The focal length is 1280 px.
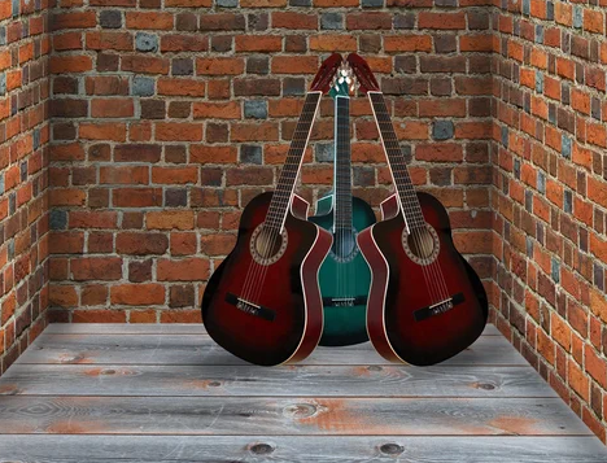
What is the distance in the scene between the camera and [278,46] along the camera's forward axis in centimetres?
445

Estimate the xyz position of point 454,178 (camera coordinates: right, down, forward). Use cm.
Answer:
(53, -19, 453)

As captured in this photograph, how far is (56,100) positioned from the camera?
14.6 feet

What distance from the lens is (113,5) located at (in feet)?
14.5

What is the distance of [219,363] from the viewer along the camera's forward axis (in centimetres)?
405

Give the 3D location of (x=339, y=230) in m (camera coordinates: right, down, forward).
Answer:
(0.12, 0.00, 4.14)

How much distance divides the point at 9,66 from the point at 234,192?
0.95 meters

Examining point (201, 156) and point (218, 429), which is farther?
point (201, 156)

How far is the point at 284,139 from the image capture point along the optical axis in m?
4.48

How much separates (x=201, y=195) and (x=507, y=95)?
1114 mm

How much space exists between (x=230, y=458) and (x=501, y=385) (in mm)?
1009

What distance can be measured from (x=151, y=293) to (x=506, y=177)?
4.29 feet

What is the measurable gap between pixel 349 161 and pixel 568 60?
87cm

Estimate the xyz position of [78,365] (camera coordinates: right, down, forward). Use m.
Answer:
(-0.71, 0.42, 4.04)

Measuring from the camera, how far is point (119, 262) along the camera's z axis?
4.52 metres

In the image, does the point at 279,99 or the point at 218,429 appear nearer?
the point at 218,429

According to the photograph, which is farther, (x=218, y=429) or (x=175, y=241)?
(x=175, y=241)

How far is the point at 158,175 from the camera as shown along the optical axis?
4.49 metres

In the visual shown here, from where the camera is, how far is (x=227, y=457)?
321cm

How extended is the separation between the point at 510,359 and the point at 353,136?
3.18 ft

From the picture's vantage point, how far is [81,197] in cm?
449
